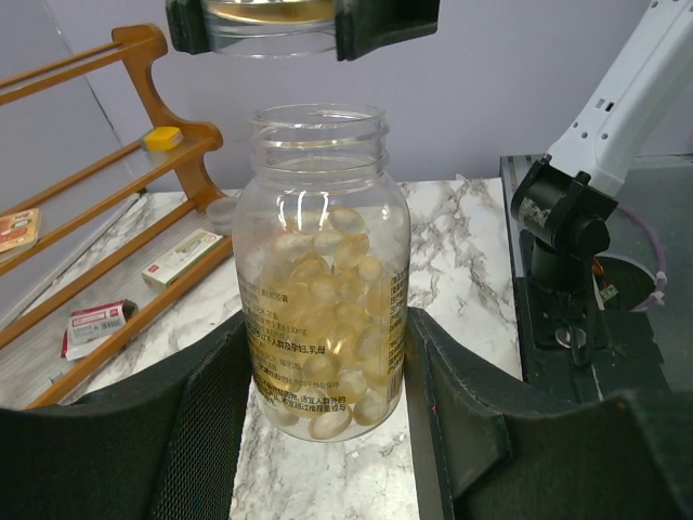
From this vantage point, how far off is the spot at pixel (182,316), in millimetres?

568

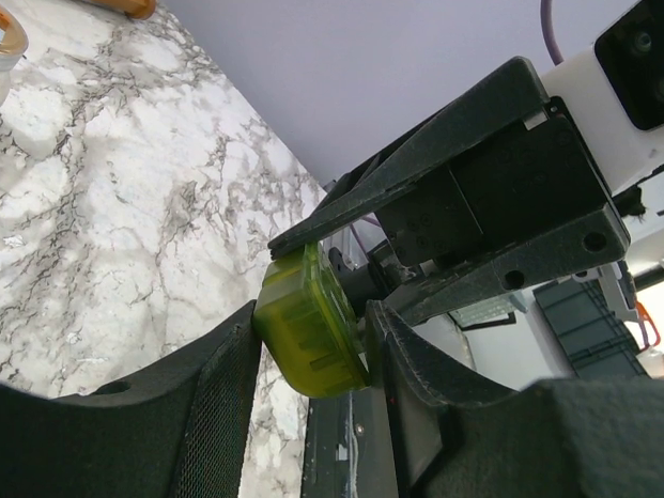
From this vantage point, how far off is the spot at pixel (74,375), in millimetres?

239

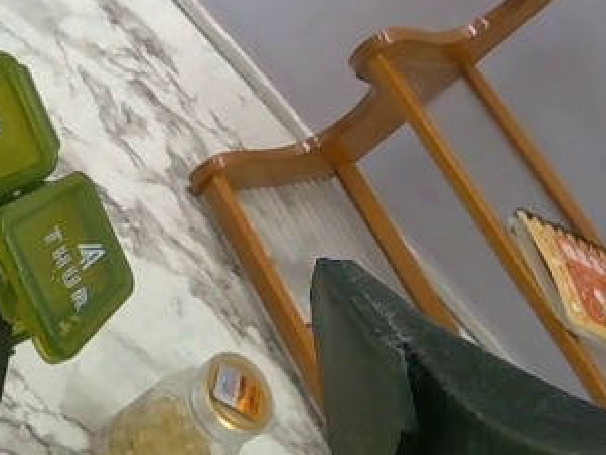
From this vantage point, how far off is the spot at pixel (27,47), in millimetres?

528

